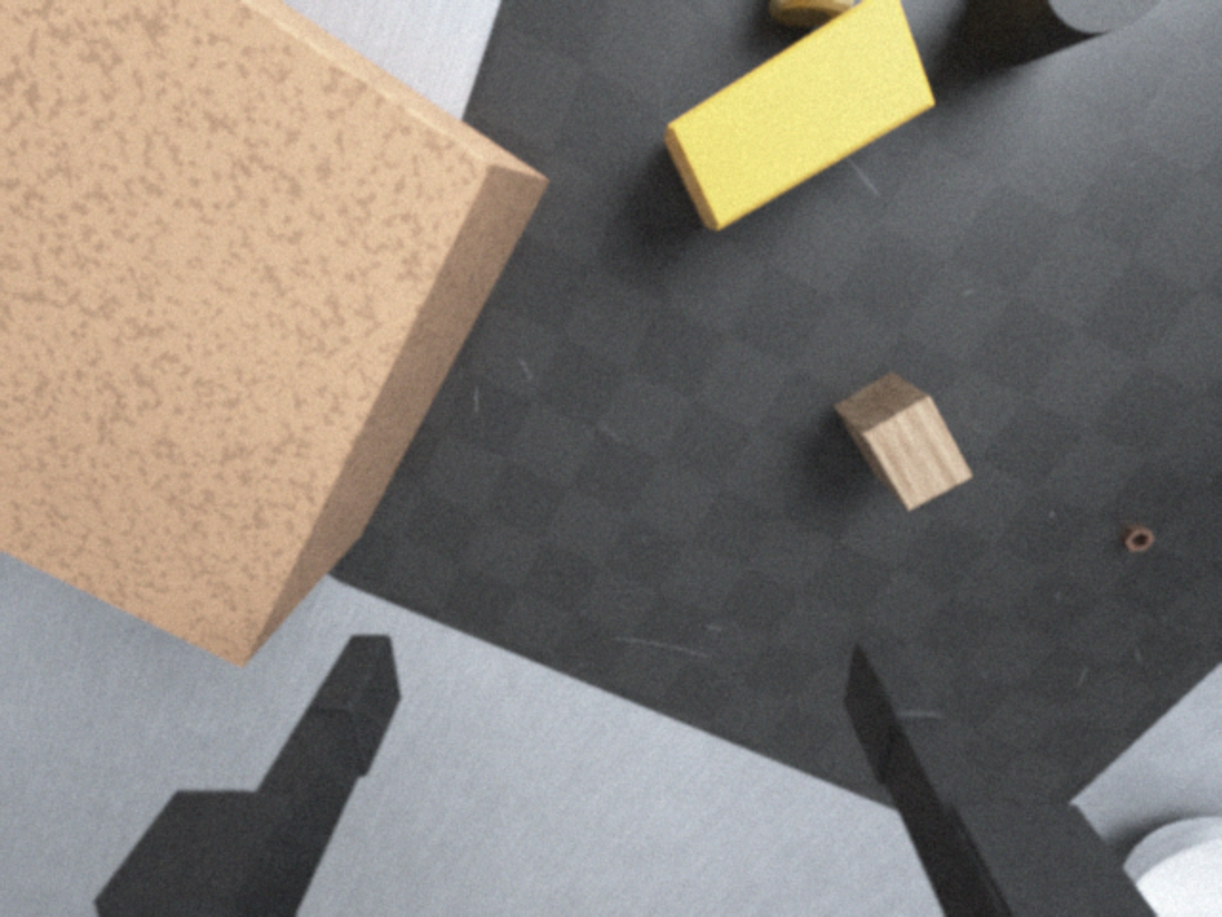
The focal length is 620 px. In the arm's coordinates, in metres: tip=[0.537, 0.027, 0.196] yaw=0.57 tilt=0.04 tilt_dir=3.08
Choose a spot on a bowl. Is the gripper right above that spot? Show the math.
Bowl: at (1186, 875)
Spot straight below the gripper: (634, 431)
Error right in the image ≈ 0.302 m
Error up in the image ≈ -0.246 m
Image right, in the arm's axes = (cos(yaw), sin(yaw)) = (cos(0.57), sin(0.57)) = (0.842, 0.540)
Image up, in the arm's axes = (-sin(yaw), cos(yaw)) = (-0.540, 0.842)
Move = error right × image right + error up × image up = 0.302 × (0.842, 0.540) + (-0.246) × (-0.540, 0.842) = (0.387, -0.044) m
Goal = tip + move = (0.537, 0.027) + (0.387, -0.044) = (0.924, -0.017) m
Distance to move = √(0.387² + (-0.044)²) = 0.389 m
Lined up (within 0.02 m)? 0.389 ≥ 0.02, so no
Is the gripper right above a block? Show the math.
Block: at (904, 440)
Spot straight below the gripper: (634, 431)
Error right in the image ≈ 0.095 m
Error up in the image ≈ 0.011 m
Image right, in the arm's axes = (cos(yaw), sin(yaw)) = (cos(0.57), sin(0.57)) = (0.842, 0.540)
Image up, in the arm's axes = (-sin(yaw), cos(yaw)) = (-0.540, 0.842)
Move = error right × image right + error up × image up = 0.095 × (0.842, 0.540) + 0.011 × (-0.540, 0.842) = (0.074, 0.061) m
Goal = tip + move = (0.537, 0.027) + (0.074, 0.061) = (0.611, 0.088) m
Distance to move = √(0.074² + 0.061²) = 0.096 m
Lined up (within 0.02 m)? 0.096 ≥ 0.02, so no
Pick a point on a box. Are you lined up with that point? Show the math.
Box: at (222, 298)
Spot straight below the gripper: (634, 431)
Error right in the image ≈ -0.103 m
Error up in the image ≈ 0.065 m
Image right, in the arm's axes = (cos(yaw), sin(yaw)) = (cos(0.57), sin(0.57)) = (0.842, 0.540)
Image up, in the arm's axes = (-sin(yaw), cos(yaw)) = (-0.540, 0.842)
Move = error right × image right + error up × image up = -0.103 × (0.842, 0.540) + 0.065 × (-0.540, 0.842) = (-0.122, -0.001) m
Goal = tip + move = (0.537, 0.027) + (-0.122, -0.001) = (0.415, 0.026) m
Distance to move = √((-0.122)² + (-0.001)²) = 0.122 m
Lined up (within 0.02 m)? 0.122 ≥ 0.02, so no
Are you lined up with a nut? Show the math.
Nut: at (1138, 541)
Spot straight below the gripper: (634, 431)
Error right in the image ≈ 0.216 m
Error up in the image ≈ -0.045 m
Image right, in the arm's axes = (cos(yaw), sin(yaw)) = (cos(0.57), sin(0.57)) = (0.842, 0.540)
Image up, in the arm's axes = (-sin(yaw), cos(yaw)) = (-0.540, 0.842)
Move = error right × image right + error up × image up = 0.216 × (0.842, 0.540) + (-0.045) × (-0.540, 0.842) = (0.206, 0.079) m
Goal = tip + move = (0.537, 0.027) + (0.206, 0.079) = (0.743, 0.106) m
Distance to move = √(0.206² + 0.079²) = 0.221 m
Lined up (within 0.02 m)? 0.221 ≥ 0.02, so no
